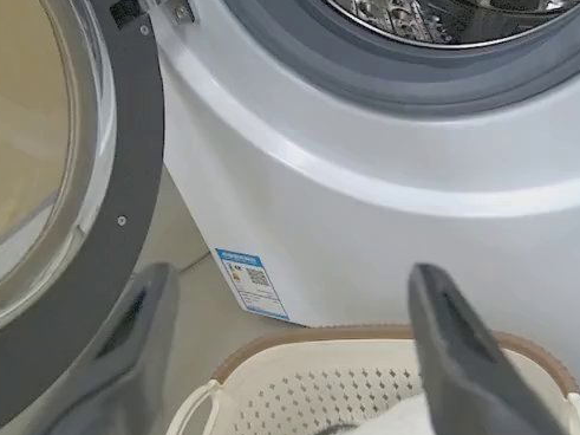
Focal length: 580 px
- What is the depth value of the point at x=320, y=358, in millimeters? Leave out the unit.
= 532
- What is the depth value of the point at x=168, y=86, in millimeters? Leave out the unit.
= 548
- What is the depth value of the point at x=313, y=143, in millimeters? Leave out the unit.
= 520
